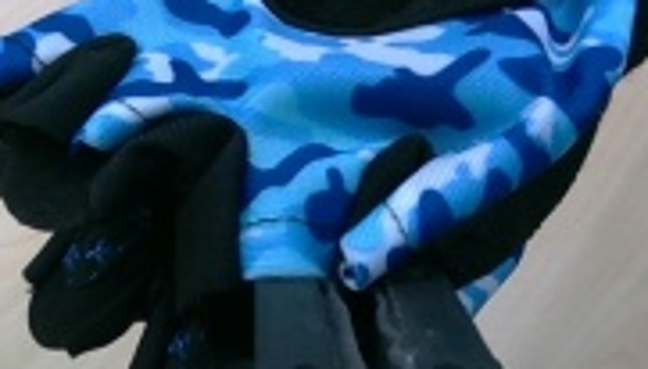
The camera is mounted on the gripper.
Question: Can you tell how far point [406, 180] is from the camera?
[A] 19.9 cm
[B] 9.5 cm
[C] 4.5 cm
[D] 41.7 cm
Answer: B

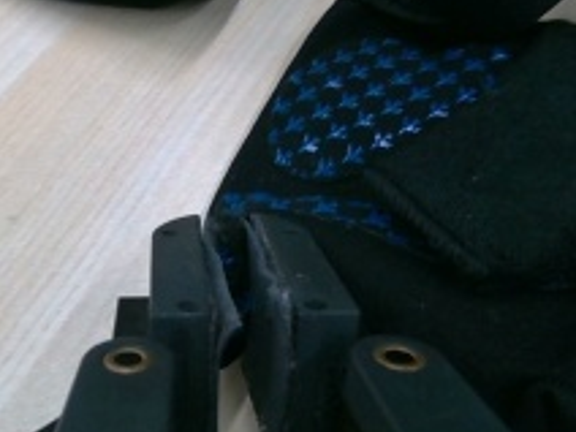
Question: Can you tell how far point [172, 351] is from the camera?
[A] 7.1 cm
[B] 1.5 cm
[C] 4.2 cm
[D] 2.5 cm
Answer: A

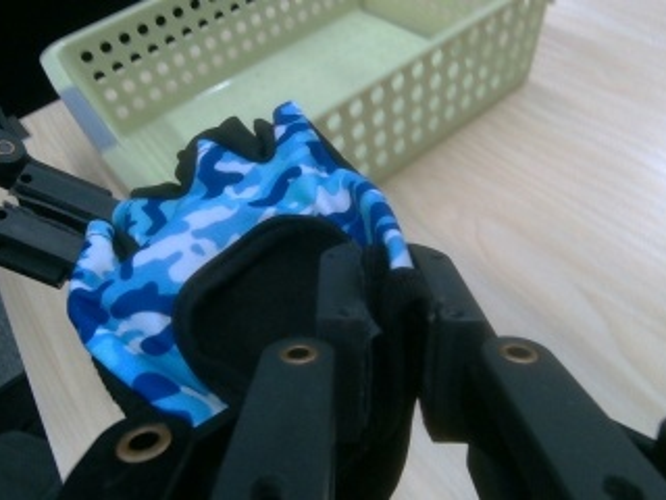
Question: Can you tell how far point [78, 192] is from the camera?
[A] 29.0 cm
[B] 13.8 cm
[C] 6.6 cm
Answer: B

